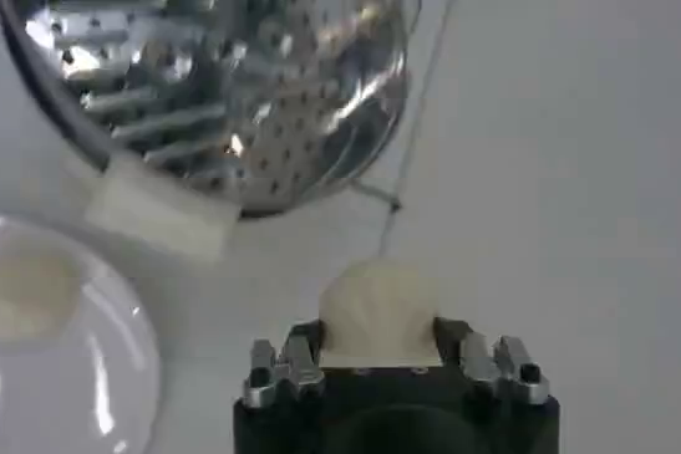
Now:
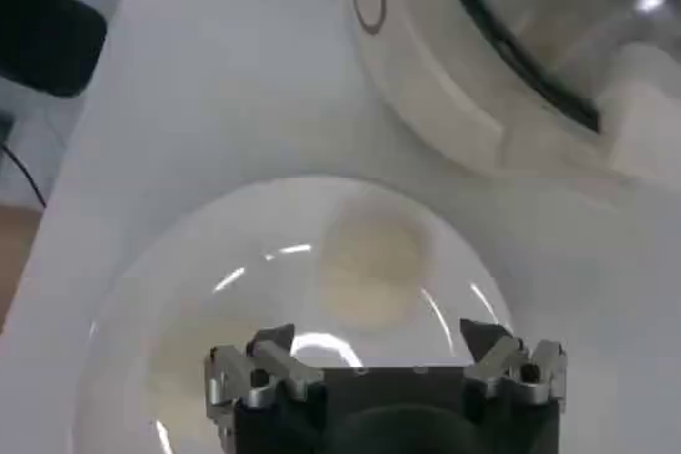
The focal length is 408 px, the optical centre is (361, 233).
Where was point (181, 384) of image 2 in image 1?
out of view
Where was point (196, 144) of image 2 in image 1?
out of view
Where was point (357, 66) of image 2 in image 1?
[38, 125]
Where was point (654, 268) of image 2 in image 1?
[298, 303]
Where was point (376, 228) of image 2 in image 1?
[26, 257]
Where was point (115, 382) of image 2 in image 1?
out of view
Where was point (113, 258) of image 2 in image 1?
out of view
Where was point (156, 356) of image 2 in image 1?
out of view
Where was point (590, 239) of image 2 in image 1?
[244, 278]
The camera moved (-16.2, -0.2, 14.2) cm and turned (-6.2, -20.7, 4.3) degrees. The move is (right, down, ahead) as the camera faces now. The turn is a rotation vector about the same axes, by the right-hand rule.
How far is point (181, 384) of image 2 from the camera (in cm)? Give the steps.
In image 1: out of view, so can't triangulate
Estimated depth ≈ 27.4 cm
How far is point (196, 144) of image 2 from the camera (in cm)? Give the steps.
In image 1: out of view, so can't triangulate
Estimated depth ≈ 28.5 cm
